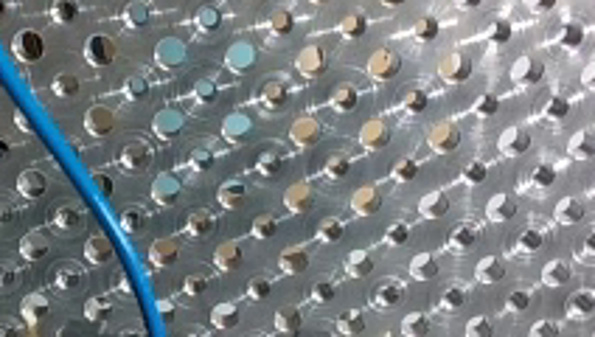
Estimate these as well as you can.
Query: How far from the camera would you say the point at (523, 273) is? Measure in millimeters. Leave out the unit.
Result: 269
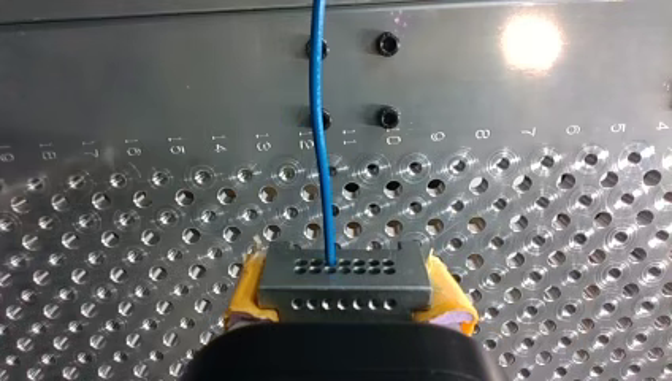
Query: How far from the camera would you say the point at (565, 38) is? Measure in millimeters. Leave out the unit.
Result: 202
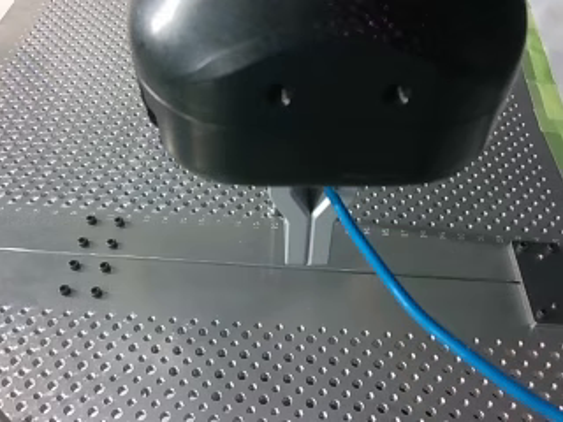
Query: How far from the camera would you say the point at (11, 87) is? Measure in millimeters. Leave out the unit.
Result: 724
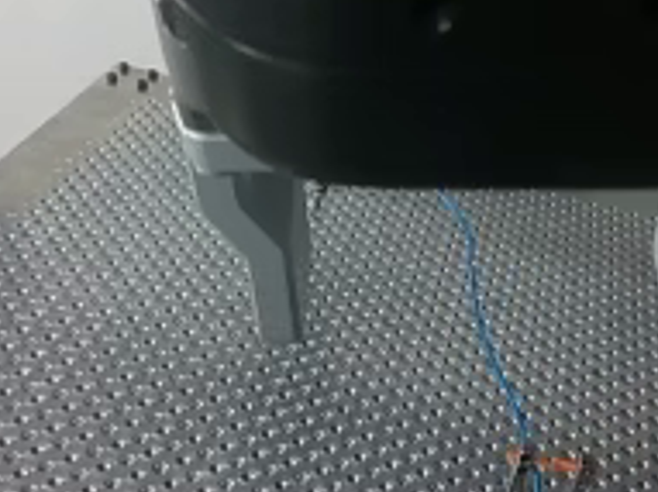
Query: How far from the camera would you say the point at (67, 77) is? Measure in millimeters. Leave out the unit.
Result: 1677
